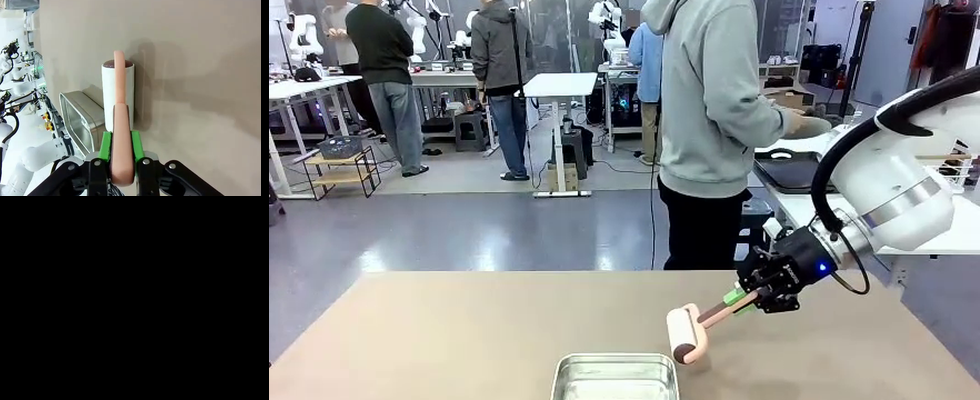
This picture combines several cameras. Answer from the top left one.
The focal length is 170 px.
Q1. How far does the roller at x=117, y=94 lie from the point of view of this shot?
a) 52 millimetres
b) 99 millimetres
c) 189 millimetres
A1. c)

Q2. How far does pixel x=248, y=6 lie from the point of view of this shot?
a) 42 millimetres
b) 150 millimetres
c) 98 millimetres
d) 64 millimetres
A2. c)

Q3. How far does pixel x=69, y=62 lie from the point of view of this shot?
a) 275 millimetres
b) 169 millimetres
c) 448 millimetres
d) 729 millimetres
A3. c)

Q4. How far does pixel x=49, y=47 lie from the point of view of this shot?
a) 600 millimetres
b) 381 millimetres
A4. a)

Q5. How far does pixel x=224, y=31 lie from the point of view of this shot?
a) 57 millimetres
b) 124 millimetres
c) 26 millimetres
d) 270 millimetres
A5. b)

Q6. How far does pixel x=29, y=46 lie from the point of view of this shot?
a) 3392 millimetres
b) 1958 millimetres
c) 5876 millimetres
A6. a)

